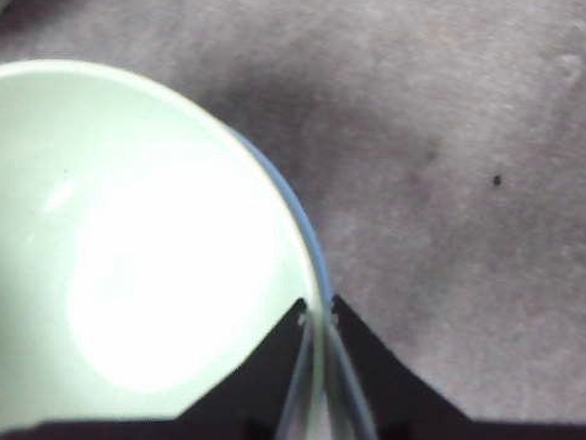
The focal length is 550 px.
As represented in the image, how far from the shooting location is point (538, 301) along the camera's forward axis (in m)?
0.184

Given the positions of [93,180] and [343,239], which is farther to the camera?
[343,239]

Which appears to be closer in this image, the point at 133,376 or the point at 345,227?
the point at 133,376

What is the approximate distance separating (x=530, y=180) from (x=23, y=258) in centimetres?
16.7

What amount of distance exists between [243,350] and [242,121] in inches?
3.60

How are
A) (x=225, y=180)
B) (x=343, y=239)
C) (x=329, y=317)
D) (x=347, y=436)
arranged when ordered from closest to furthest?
1. (x=347, y=436)
2. (x=329, y=317)
3. (x=225, y=180)
4. (x=343, y=239)

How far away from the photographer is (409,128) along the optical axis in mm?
199

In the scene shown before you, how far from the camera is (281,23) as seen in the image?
8.49 inches

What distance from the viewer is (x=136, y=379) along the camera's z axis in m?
0.181

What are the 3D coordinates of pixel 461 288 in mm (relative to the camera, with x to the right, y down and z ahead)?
(59, 24, 191)

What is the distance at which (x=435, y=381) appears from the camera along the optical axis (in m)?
0.191

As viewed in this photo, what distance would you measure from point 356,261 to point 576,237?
0.245 feet

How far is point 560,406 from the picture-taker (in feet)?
0.592

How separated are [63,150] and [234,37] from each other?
8.8cm

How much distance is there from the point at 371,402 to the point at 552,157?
13.6 centimetres

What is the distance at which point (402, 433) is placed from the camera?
2.52 inches

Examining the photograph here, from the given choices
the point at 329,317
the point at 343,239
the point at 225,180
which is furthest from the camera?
the point at 343,239

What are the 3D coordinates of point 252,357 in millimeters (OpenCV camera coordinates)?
(-7, 25, 101)

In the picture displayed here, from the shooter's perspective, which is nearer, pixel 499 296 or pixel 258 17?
pixel 499 296

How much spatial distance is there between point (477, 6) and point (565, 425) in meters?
0.173

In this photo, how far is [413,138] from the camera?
0.652 feet

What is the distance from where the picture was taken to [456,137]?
0.638 feet

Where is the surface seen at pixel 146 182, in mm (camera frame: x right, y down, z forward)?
(-45, -12, 172)
